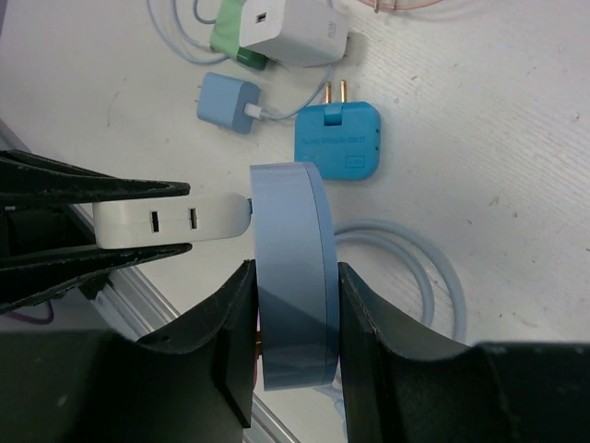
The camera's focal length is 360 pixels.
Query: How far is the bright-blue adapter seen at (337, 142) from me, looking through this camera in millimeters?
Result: 267 mm
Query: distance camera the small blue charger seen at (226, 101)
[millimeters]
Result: 296 mm
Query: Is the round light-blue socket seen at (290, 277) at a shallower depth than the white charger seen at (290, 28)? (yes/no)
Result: yes
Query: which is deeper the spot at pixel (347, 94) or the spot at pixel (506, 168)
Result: the spot at pixel (347, 94)
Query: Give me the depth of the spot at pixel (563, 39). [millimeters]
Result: 212 mm
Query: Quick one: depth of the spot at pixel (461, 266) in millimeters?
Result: 251 mm
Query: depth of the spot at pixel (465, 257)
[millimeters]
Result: 250 mm
